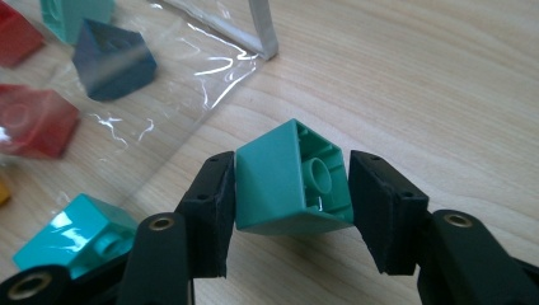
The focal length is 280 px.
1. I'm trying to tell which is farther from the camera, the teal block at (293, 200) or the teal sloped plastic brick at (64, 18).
the teal sloped plastic brick
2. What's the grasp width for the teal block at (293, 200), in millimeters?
38mm
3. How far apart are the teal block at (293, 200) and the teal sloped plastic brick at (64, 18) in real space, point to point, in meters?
0.185m
